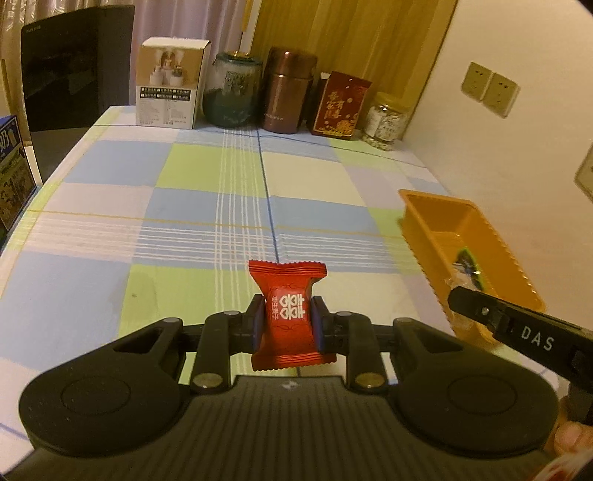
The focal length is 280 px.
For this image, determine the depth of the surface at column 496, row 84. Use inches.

16.5 inches.

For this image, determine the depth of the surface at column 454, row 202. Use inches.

17.3 inches.

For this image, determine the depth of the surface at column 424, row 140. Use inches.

27.2 inches.

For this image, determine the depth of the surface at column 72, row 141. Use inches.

24.7 inches.

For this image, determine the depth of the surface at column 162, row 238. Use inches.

12.5 inches.

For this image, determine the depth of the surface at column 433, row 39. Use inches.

21.5 inches.

